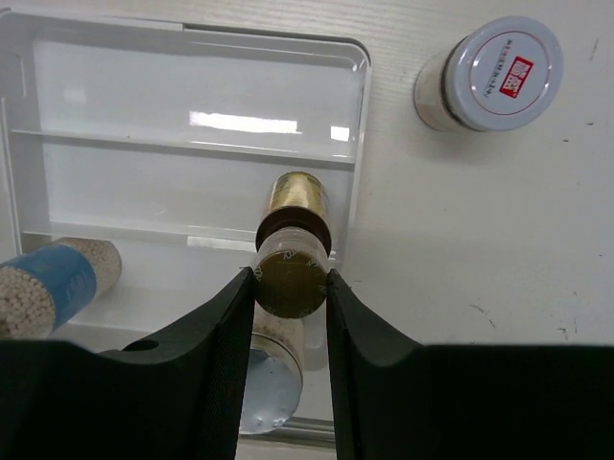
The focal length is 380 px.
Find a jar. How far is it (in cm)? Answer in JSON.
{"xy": [497, 80], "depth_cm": 21.1}
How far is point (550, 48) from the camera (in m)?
0.206
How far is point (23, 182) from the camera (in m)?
0.298
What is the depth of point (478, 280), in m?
0.340
